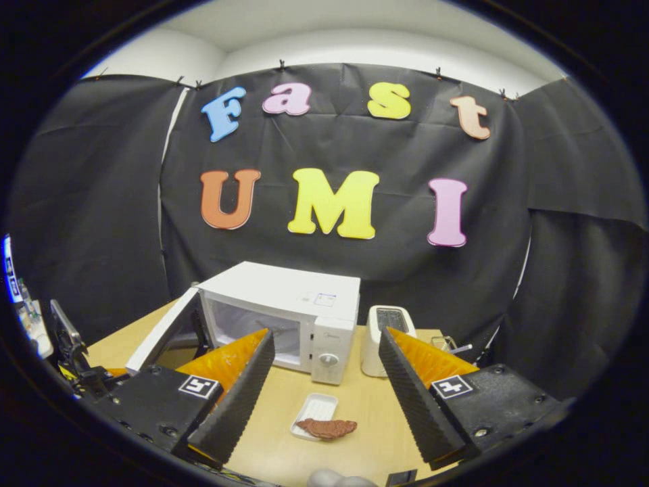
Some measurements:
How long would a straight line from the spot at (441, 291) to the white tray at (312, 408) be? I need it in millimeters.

710

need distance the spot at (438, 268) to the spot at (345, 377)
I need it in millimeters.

589

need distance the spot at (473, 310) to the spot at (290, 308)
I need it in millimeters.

834

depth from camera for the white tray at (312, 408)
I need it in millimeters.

357

